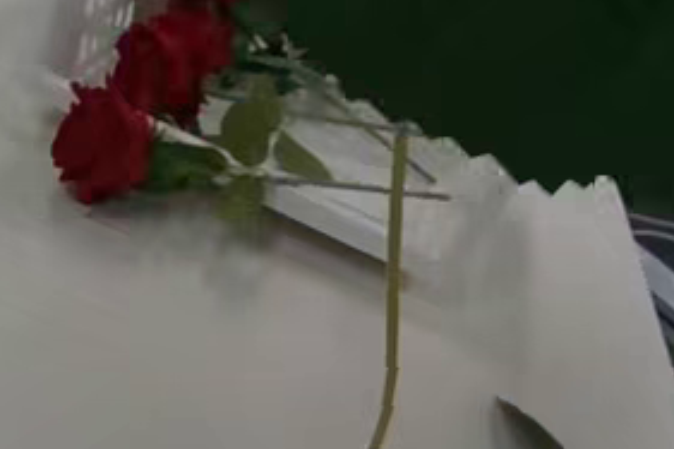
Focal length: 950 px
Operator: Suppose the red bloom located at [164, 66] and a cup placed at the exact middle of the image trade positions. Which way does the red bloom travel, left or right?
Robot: Right
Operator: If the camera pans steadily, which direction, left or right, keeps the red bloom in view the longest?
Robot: Left
